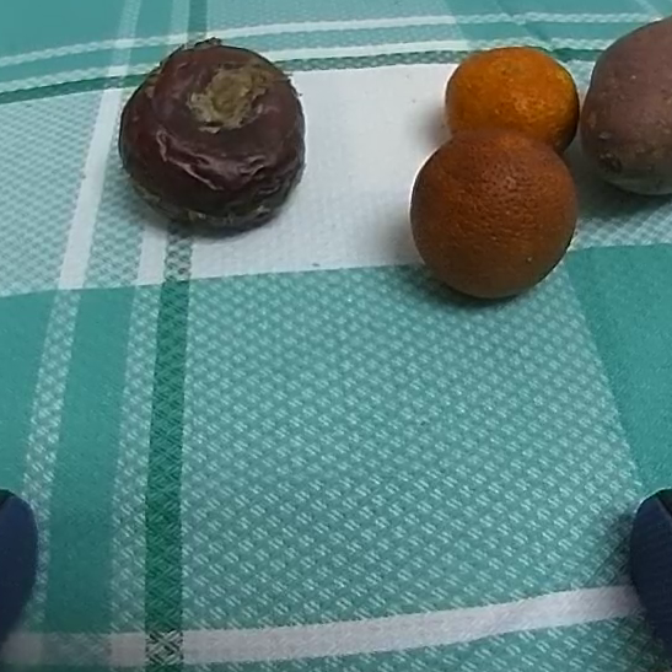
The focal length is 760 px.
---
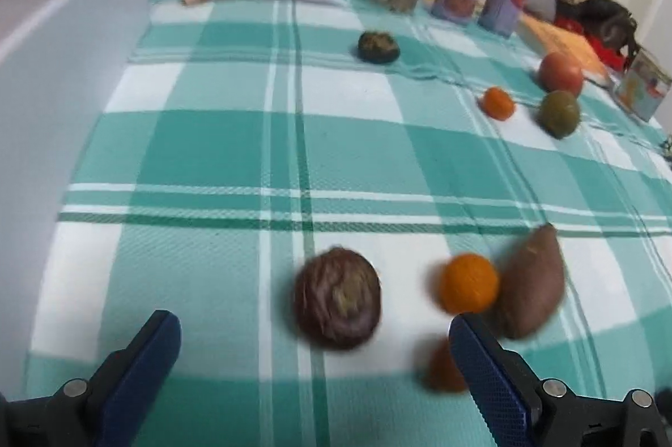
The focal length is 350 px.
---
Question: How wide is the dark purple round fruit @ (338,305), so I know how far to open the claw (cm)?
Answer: Just about 3.7 centimetres.

